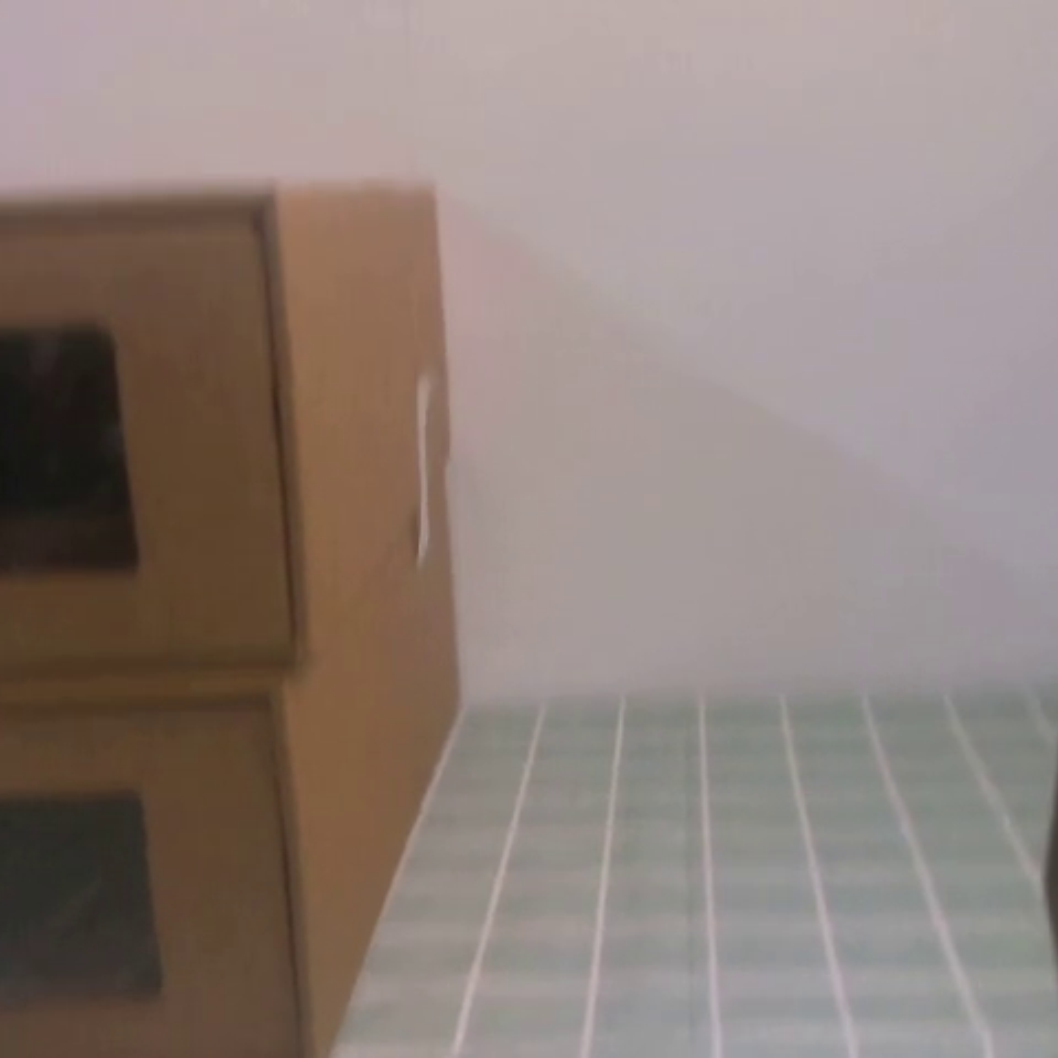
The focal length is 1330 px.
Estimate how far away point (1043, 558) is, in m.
0.762
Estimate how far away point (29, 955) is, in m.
0.458
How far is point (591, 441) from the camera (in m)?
0.748
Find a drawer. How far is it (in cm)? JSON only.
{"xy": [120, 490], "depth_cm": 43.6}
